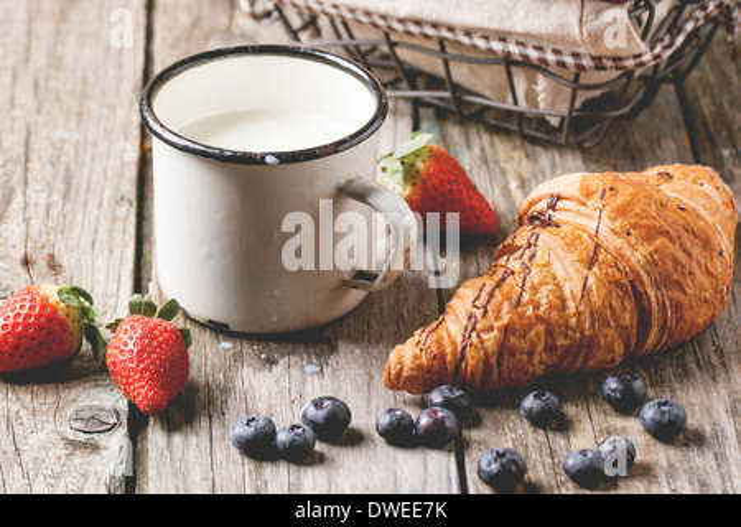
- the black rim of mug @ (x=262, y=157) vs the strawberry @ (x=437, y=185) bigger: The black rim of mug.
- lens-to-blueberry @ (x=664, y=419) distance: 49cm.
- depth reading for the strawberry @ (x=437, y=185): 57cm.
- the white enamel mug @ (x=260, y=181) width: 8cm.
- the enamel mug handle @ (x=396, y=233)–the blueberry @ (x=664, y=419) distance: 10cm.
